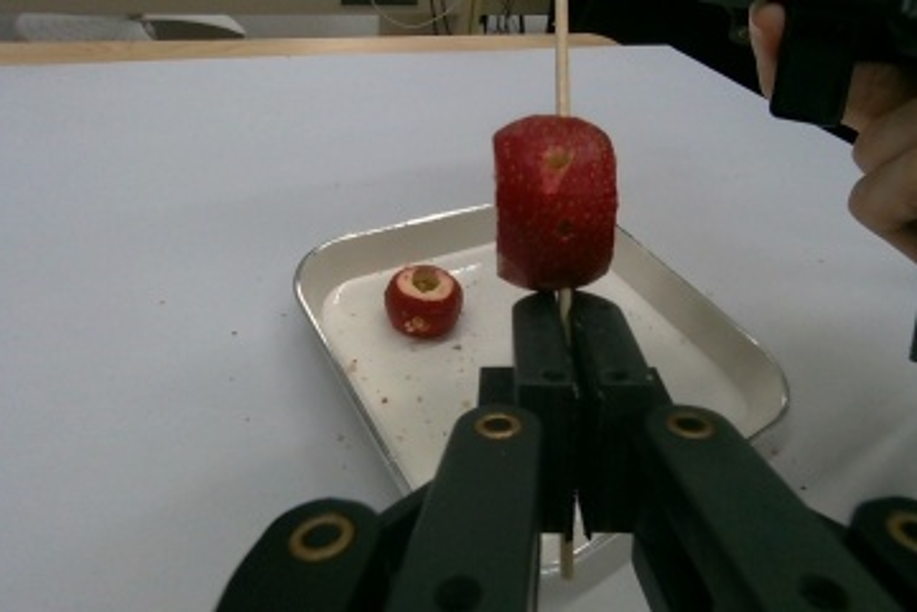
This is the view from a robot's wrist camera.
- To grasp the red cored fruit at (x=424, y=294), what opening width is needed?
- About 2.8 centimetres
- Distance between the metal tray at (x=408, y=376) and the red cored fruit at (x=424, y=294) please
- About 3.0 centimetres
